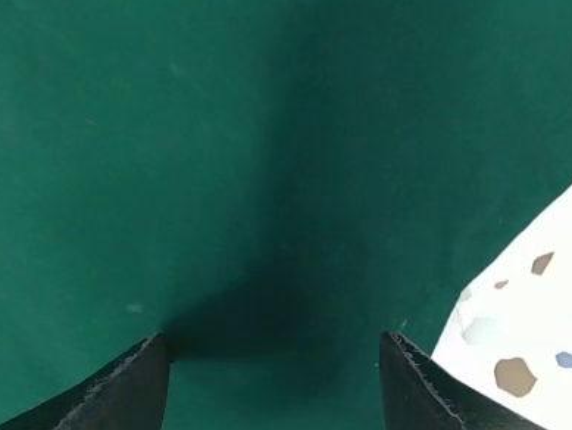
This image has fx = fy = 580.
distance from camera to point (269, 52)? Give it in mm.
133 mm.
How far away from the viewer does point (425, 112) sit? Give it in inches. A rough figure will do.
6 in.
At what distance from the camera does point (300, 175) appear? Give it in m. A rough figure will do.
0.15 m.
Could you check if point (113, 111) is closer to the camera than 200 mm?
Yes.
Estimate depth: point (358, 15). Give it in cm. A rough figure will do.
14 cm.
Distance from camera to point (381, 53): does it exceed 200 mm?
No.
